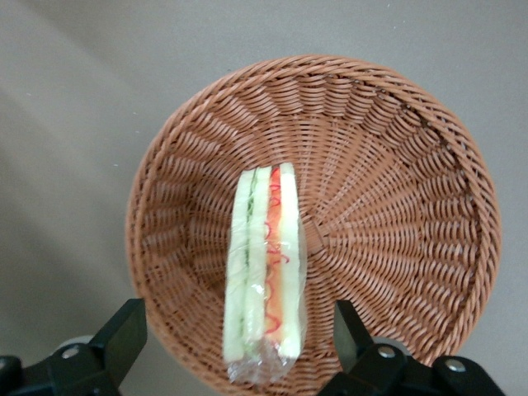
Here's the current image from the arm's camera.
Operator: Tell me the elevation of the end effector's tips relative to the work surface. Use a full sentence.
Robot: The tool tip's height over the work surface is 5.8 inches.
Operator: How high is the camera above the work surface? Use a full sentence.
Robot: The camera is 11.8 inches above the work surface.
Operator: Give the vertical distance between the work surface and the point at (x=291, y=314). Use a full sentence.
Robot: Measured up from the work surface, the point at (x=291, y=314) is at 4.4 inches.
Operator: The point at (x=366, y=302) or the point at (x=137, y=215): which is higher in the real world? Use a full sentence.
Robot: Of the point at (x=366, y=302) and the point at (x=137, y=215), the point at (x=137, y=215) is higher.
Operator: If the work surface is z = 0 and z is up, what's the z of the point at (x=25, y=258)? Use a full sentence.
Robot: Measured up from the work surface, the point at (x=25, y=258) is at 0.0 inches.
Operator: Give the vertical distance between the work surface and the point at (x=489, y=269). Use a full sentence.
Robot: The point at (x=489, y=269) is 2.2 inches above the work surface.
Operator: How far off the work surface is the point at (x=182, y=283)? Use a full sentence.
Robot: Measured up from the work surface, the point at (x=182, y=283) is at 0.9 inches.
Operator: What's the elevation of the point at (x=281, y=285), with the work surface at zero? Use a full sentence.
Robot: Relative to the work surface, the height of the point at (x=281, y=285) is 4.0 inches.
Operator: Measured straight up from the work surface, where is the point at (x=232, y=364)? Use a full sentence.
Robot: Relative to the work surface, the height of the point at (x=232, y=364) is 5.0 inches.
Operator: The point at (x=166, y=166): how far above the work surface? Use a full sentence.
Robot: The point at (x=166, y=166) is 1.8 inches above the work surface.
